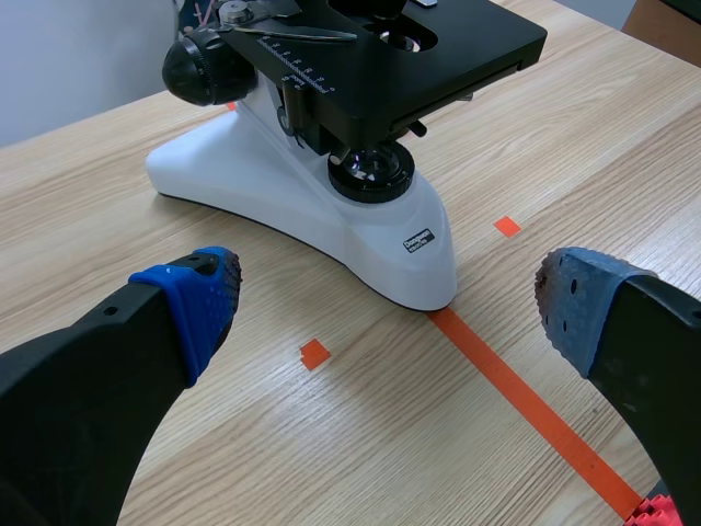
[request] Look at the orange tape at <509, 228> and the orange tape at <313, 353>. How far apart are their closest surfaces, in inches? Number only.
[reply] 7.8
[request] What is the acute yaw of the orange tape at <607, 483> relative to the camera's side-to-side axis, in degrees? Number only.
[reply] 53
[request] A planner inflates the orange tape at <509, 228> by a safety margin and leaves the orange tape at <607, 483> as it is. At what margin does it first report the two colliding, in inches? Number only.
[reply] 4.1
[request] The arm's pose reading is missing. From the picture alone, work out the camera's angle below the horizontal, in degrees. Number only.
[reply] 54
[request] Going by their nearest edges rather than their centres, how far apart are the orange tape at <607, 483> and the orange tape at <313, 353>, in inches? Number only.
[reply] 3.4
